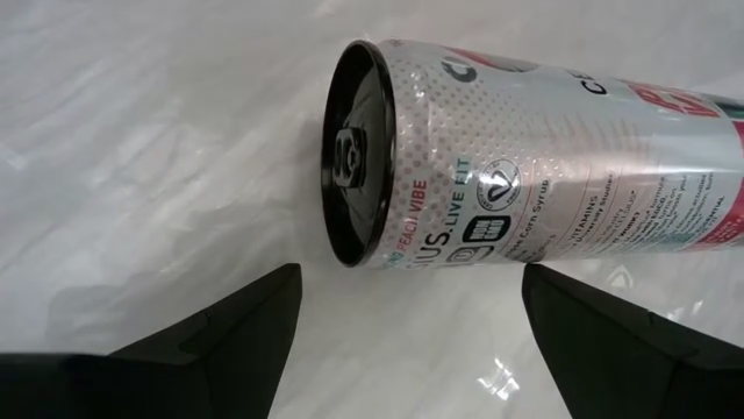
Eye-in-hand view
### To get the tool pointing straight at the dotted silver can, which way do I go and by how much in centimetres? Leave out the unit. Count right and down as positive.
+2.4, -3.4

